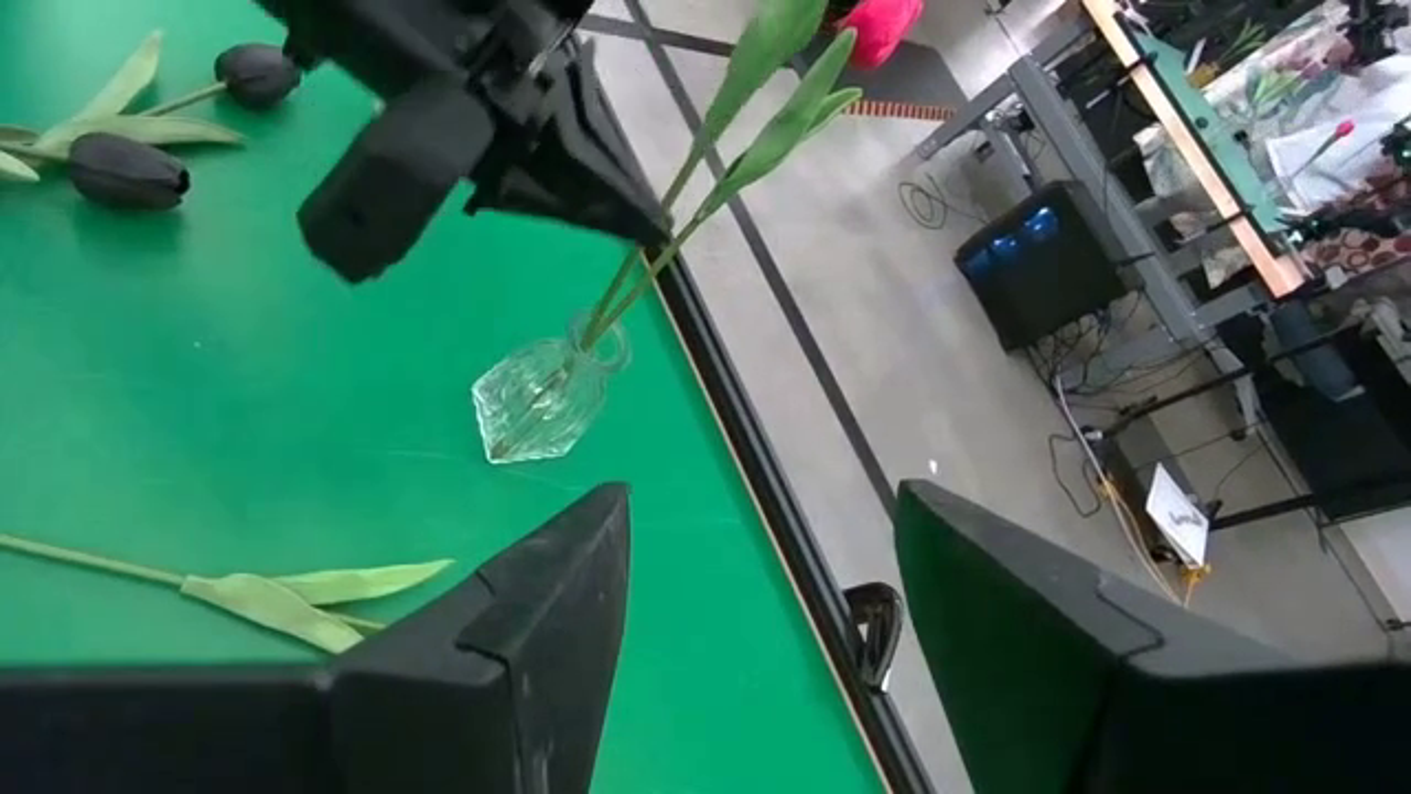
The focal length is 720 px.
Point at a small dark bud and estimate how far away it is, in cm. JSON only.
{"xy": [124, 175], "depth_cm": 34.9}
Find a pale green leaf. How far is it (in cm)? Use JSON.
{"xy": [252, 596], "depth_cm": 33.2}
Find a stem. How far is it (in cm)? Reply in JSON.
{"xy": [212, 89], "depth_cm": 41.6}
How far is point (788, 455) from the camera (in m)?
1.759
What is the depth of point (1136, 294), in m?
2.514
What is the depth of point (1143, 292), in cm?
249.2
